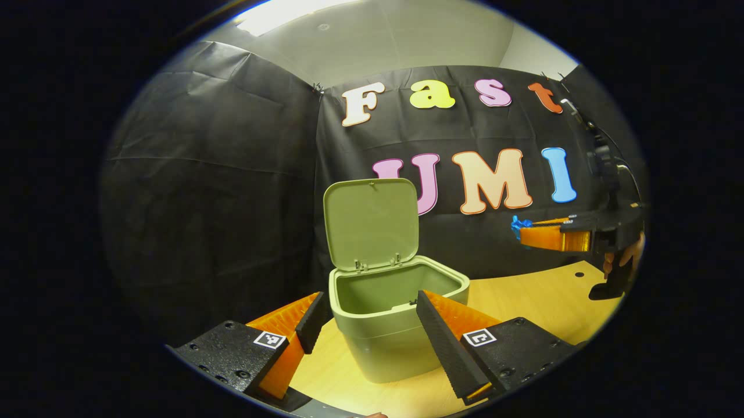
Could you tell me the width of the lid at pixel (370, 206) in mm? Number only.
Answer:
188
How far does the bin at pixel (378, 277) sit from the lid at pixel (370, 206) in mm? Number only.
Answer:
179
